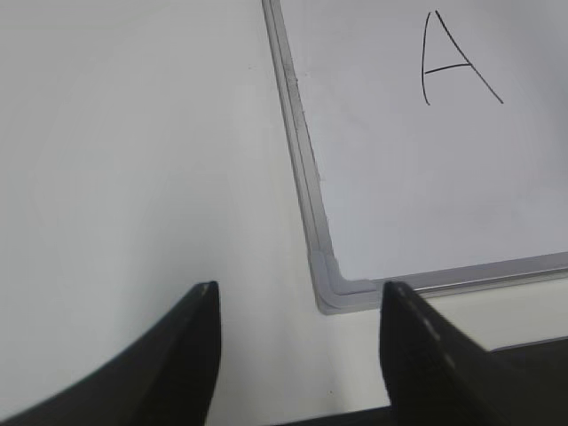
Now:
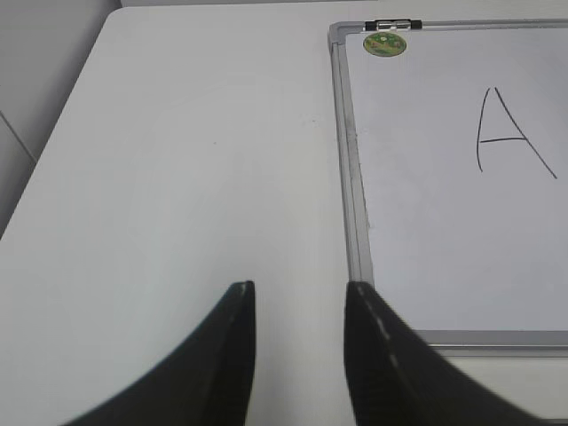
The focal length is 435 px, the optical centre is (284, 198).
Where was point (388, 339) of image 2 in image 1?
on the gripper
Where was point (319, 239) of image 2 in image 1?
[270, 198]
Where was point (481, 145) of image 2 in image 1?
[426, 76]
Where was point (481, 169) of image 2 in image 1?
[428, 103]
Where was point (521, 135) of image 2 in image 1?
[465, 61]
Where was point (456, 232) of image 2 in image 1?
[408, 173]
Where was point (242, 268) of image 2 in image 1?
[192, 241]
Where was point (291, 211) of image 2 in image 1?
[237, 172]
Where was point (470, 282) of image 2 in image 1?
[425, 223]
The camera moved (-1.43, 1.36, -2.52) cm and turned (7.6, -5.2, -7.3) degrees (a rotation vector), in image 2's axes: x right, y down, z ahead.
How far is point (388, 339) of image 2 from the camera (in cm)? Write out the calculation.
Same point in image 1: it moves with the camera, so can't triangulate
Depth ≈ 8.7 cm
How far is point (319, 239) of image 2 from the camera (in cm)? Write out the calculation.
Same point in image 1: (270, 198)
Lens distortion: small
Without the rotation = (270, 198) rotated by (-7.6, 5.2, 7.3) degrees = (306, 257)
Shift in y = 257 - 239 = 18 px
Pixels from centre = 257 - 198 = 59 px
Depth = (focal length · move down - pixels from centre · move ahead) / shift = (435 · 1.36 - 59 · (-2.52)) / 18 = (591.6 - (-148.68)) / 18 = 740.28 / 18 = 41.1 cm
